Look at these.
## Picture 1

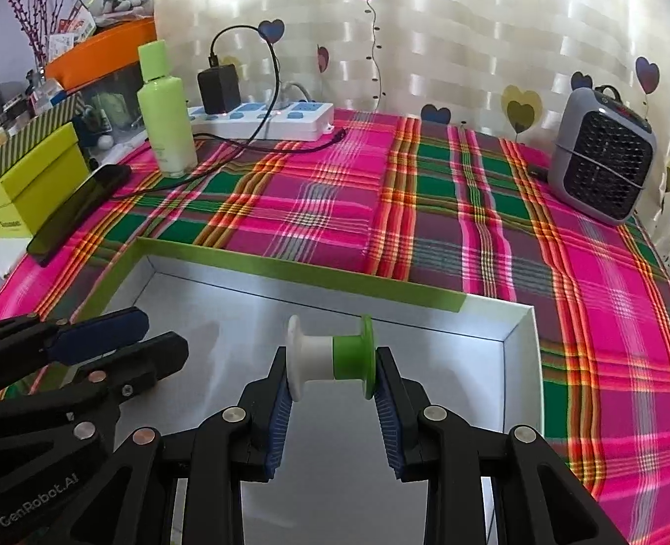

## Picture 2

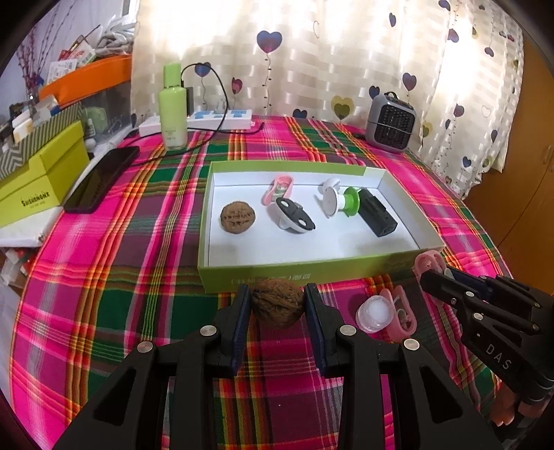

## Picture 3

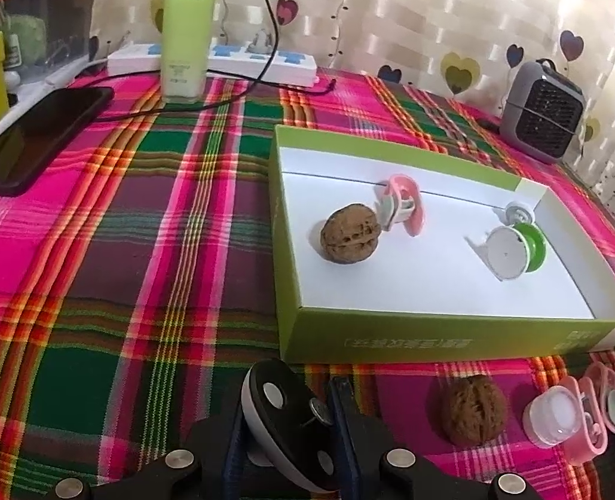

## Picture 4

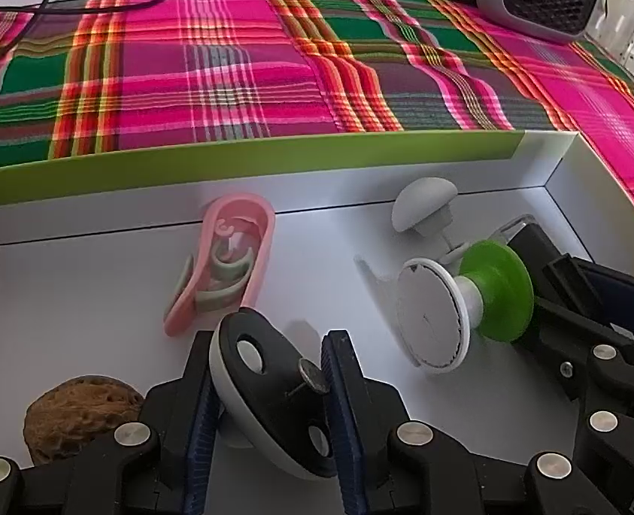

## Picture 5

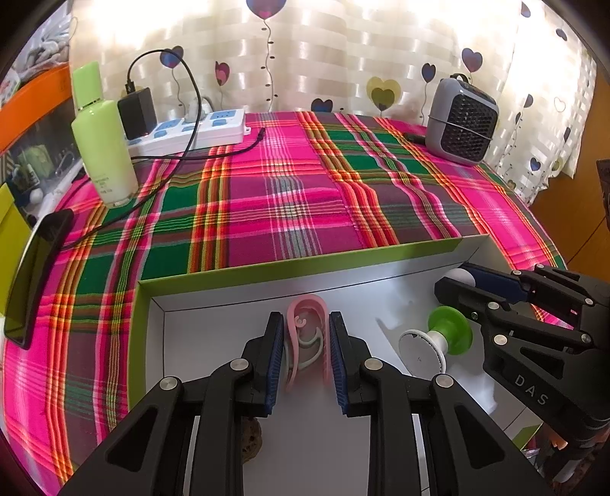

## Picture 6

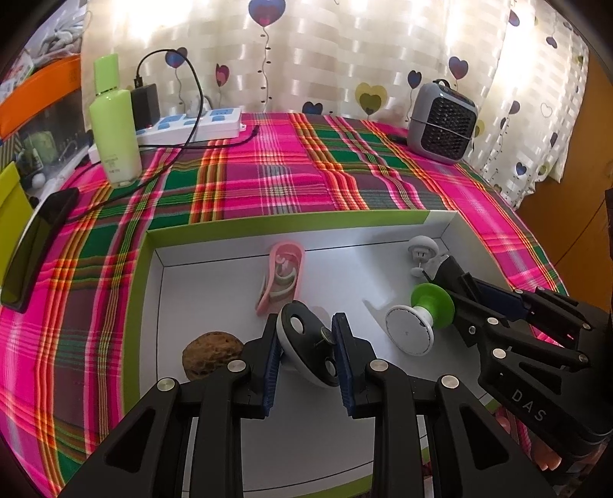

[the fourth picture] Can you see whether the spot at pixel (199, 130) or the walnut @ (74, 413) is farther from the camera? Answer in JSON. {"answer": "spot at pixel (199, 130)"}
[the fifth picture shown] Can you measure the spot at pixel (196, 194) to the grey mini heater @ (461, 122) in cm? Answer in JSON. {"answer_cm": 35}
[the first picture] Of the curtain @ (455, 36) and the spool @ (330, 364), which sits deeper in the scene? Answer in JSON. {"answer": "curtain"}
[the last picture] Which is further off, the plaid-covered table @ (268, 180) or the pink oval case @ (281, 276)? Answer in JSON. {"answer": "plaid-covered table"}
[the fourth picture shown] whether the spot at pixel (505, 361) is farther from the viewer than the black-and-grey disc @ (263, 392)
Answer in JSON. {"answer": true}
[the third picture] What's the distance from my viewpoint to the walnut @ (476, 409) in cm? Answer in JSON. {"answer_cm": 12}
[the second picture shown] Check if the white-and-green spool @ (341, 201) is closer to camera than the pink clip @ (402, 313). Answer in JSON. {"answer": false}
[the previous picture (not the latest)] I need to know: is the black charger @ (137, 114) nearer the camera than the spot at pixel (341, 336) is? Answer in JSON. {"answer": false}
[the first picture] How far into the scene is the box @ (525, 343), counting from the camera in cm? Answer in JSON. {"answer_cm": 12}
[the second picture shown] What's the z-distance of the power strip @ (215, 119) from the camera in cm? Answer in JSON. {"answer_cm": 37}
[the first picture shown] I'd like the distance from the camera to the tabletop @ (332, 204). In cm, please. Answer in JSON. {"answer_cm": 24}
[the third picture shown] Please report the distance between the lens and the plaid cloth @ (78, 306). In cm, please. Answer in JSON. {"answer_cm": 14}
